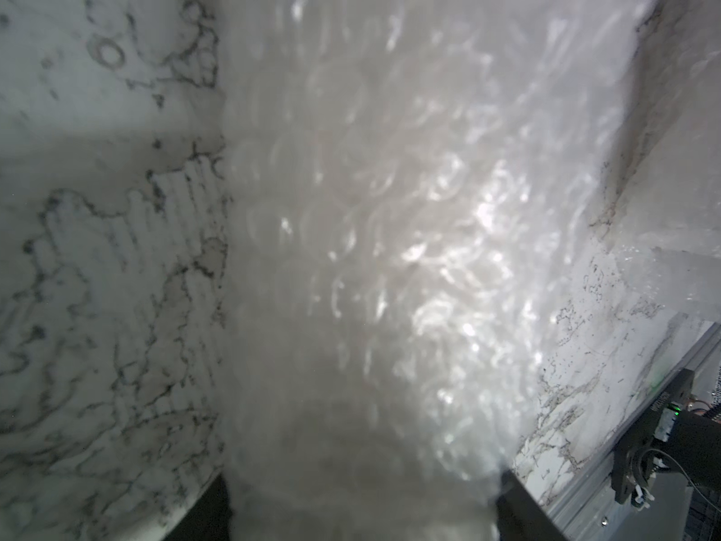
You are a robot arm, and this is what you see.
the point at (651,161) camera distance (centimetres)	18.8
the point at (101,165) depth value (centimetres)	6.5
the point at (11,292) observed depth (centimetres)	6.1
viewer distance to the point at (23,400) (centimetres)	6.5
line length the point at (101,165) to the point at (47,448) (centimetres)	6.4
estimated depth of the point at (47,448) (centimetres)	6.9
estimated depth of the point at (214,174) (centimetres)	7.7
